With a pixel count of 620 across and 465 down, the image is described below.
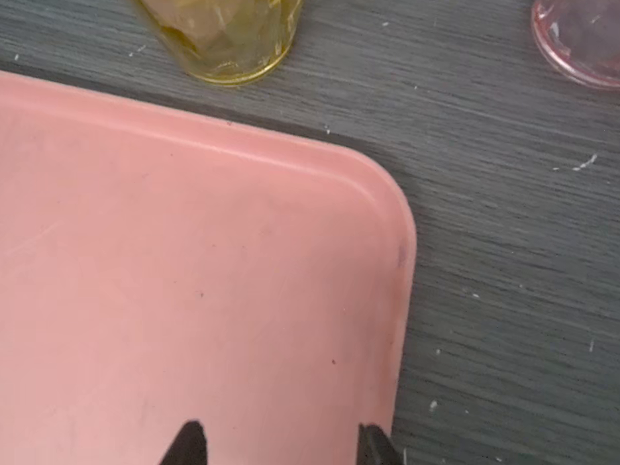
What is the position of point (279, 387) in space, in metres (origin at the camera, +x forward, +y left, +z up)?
(0.168, 0.012, -0.052)

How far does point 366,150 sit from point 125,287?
11.1cm

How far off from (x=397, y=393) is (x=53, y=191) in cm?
15.8

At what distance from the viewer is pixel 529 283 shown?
0.177 m

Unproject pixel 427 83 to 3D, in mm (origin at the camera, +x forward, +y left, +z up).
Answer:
(194, -51, 62)

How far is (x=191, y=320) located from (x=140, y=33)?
12.8cm

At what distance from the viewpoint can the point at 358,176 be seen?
0.178 meters

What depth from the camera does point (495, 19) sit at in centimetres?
20.0

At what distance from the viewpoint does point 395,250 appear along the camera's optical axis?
0.575 feet

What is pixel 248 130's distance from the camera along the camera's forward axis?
0.178 meters

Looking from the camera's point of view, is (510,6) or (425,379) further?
(510,6)

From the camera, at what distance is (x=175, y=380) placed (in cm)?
16.8

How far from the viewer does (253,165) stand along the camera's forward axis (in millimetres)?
184

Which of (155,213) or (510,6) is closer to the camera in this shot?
(155,213)

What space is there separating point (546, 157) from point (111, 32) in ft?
0.661

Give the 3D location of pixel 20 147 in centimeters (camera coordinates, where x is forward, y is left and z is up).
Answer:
(18.6, 12.7, 3.5)

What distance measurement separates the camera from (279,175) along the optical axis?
0.183 meters

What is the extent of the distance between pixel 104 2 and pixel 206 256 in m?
0.130

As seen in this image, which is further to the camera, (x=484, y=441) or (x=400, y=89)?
(x=400, y=89)

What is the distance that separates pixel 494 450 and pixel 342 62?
154mm

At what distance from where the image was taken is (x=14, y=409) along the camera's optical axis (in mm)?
166
